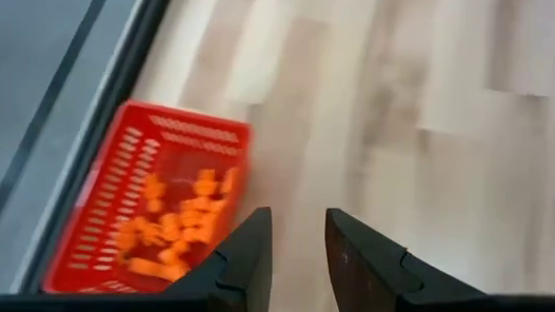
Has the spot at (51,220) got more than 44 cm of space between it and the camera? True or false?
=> False.
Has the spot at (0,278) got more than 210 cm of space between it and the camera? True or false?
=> False.
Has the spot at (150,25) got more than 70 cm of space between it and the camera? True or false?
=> False.
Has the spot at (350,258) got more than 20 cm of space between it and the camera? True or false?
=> False.
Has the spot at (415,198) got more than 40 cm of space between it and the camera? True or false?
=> False.
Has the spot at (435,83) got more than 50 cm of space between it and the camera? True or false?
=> False.
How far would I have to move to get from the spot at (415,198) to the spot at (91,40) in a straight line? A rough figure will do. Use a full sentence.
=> The actual distance between the spot at (415,198) and the spot at (91,40) is close to 167 cm.
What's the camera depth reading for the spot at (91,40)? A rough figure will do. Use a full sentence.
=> The spot at (91,40) has a depth from the camera of 152 cm.
